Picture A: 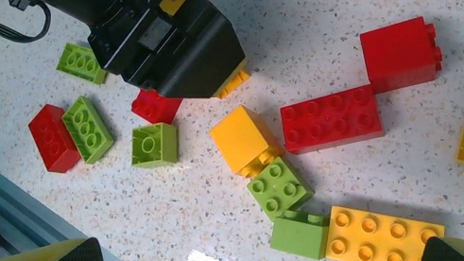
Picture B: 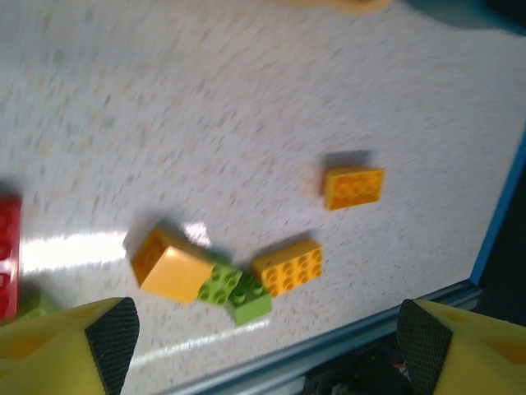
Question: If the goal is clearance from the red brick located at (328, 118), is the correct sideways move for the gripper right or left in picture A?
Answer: left

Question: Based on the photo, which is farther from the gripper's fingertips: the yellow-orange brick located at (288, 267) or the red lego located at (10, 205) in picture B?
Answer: the yellow-orange brick

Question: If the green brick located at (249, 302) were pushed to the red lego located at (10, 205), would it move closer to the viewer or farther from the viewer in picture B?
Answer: closer

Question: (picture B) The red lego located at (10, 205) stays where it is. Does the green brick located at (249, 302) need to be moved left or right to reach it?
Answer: left

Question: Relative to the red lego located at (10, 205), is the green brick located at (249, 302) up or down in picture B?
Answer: down

